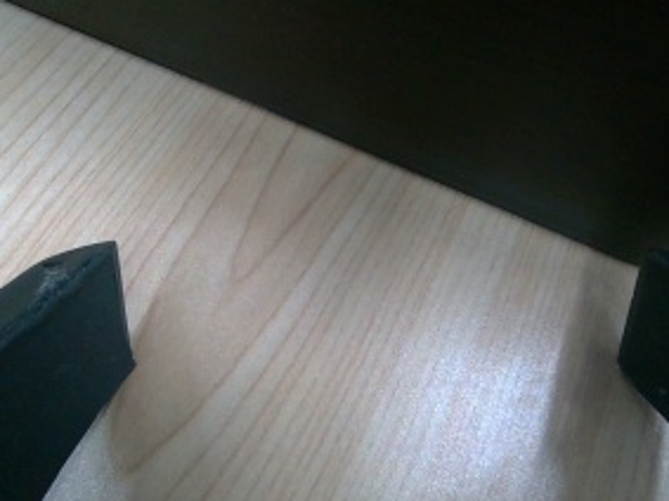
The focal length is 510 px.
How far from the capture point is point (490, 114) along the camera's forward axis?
0.286 feet

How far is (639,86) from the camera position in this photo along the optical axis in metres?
0.070

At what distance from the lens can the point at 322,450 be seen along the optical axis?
0.089 metres

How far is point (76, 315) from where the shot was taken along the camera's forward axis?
70mm

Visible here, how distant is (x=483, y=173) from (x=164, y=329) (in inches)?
2.71

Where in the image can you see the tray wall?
(440, 81)

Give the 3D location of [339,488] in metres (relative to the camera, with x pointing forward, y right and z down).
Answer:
(0.086, 0.001, 0.040)

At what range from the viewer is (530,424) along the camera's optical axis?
92 mm

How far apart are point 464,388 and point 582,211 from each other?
0.040 m

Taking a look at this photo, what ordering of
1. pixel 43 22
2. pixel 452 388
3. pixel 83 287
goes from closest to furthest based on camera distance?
pixel 83 287, pixel 452 388, pixel 43 22

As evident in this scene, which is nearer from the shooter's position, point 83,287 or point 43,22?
point 83,287

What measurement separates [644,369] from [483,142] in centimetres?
4.6

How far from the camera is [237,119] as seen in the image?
11.8cm

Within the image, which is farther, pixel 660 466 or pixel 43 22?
pixel 43 22

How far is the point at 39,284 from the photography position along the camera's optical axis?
0.069 metres

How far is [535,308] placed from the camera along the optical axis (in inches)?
3.97

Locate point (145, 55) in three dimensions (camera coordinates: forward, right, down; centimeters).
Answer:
(12.2, -4.6, -4.7)

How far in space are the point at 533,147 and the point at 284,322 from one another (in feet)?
0.180
